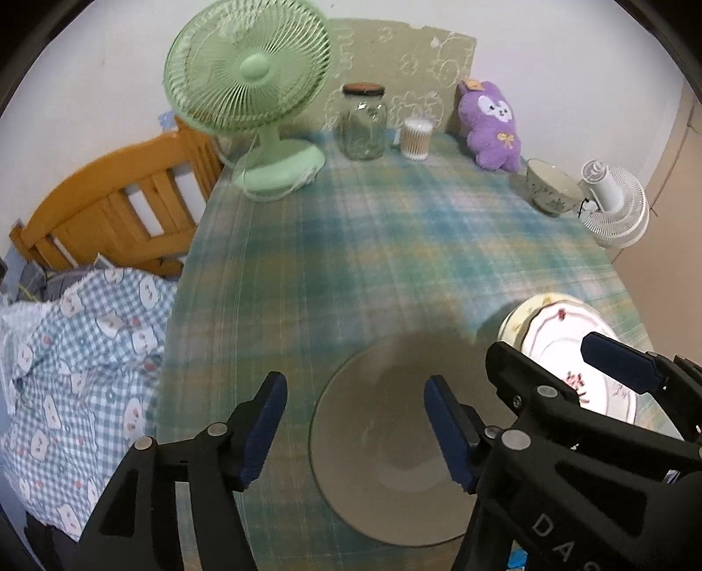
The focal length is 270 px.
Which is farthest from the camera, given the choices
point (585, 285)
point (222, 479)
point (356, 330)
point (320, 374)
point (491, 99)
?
point (491, 99)

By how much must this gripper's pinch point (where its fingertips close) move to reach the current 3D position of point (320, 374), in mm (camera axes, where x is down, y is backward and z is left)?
(26, -106, 30)

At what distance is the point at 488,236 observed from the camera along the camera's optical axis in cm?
34.0

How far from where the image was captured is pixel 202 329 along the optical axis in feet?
0.847

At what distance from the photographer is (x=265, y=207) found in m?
0.368

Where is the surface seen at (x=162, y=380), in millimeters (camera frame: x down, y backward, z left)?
(78, -225, 203)

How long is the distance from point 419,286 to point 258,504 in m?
0.268

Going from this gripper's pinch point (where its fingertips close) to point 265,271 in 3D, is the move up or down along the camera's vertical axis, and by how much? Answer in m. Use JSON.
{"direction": "up", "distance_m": 0.076}

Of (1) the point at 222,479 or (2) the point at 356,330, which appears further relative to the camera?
(2) the point at 356,330

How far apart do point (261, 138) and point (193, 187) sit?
28.3 cm

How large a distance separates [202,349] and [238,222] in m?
0.195

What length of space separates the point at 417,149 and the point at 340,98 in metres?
0.201

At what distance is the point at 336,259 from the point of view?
0.310m

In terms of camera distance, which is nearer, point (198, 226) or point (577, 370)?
point (577, 370)

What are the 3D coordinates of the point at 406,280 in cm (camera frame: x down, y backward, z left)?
(-2.9, -29.5, -5.9)

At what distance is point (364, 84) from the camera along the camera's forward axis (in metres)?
0.354

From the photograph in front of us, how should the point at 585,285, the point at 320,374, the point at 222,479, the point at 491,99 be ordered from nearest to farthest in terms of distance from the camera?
1. the point at 222,479
2. the point at 320,374
3. the point at 585,285
4. the point at 491,99

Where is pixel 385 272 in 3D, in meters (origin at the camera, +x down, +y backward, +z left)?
(-0.038, -0.300, -0.035)

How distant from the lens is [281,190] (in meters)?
0.387

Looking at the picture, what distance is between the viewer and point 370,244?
12.73 inches

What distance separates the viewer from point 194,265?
30.8 cm

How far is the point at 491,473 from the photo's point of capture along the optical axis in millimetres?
52

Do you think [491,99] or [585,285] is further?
[491,99]

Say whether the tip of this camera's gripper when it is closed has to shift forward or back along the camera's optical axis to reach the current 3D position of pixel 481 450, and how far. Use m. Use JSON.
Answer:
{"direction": "back", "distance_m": 0.063}

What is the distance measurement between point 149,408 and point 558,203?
0.790m

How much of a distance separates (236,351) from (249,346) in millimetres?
15

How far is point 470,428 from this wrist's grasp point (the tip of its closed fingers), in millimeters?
67
